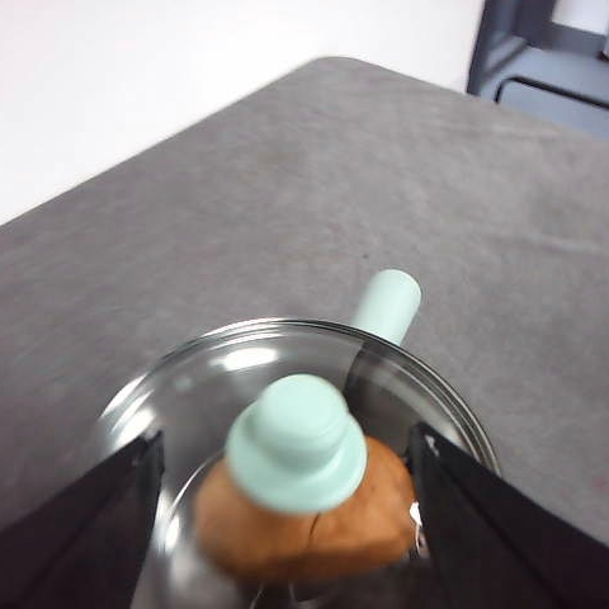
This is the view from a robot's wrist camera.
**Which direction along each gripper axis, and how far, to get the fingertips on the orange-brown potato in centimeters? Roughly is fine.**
1 cm left, 8 cm down and 6 cm forward.

